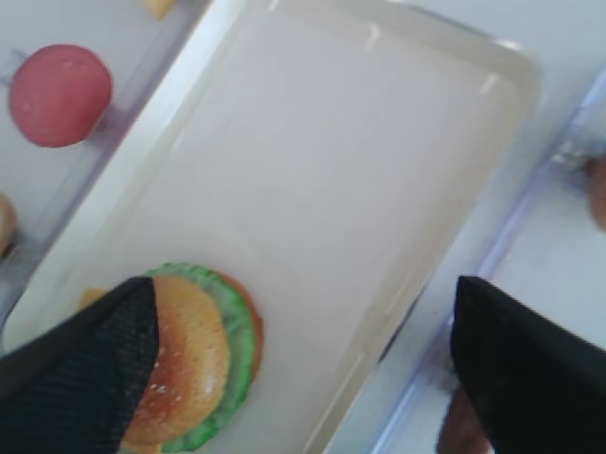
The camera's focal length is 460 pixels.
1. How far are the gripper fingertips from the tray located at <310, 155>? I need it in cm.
I'd put it at 23.1 cm.
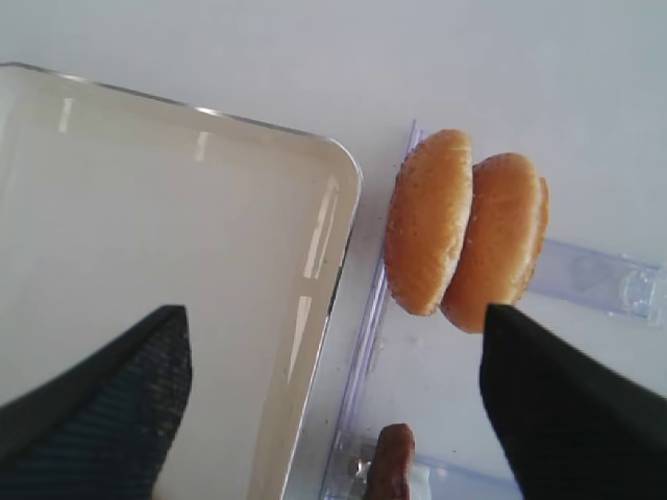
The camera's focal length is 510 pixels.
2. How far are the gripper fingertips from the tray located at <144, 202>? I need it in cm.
I'd put it at 24.5 cm.
